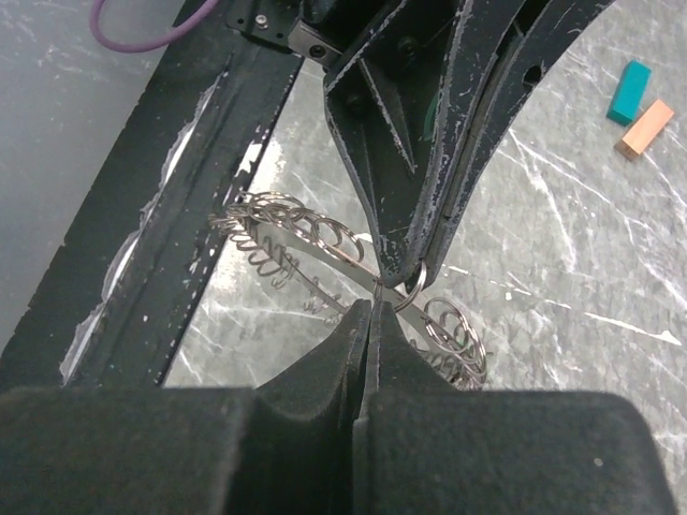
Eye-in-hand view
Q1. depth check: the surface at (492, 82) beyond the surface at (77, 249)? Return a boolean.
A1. false

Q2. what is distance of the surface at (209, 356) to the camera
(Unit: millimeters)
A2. roughly 389 millimeters

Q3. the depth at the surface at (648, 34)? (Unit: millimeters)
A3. roughly 507 millimeters

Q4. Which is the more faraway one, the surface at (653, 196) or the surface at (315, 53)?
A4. the surface at (653, 196)

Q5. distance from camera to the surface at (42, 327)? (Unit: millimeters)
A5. roughly 383 millimeters

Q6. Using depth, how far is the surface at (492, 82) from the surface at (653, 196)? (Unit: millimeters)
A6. roughly 413 millimeters

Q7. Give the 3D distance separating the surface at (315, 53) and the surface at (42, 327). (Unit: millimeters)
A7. roughly 330 millimeters

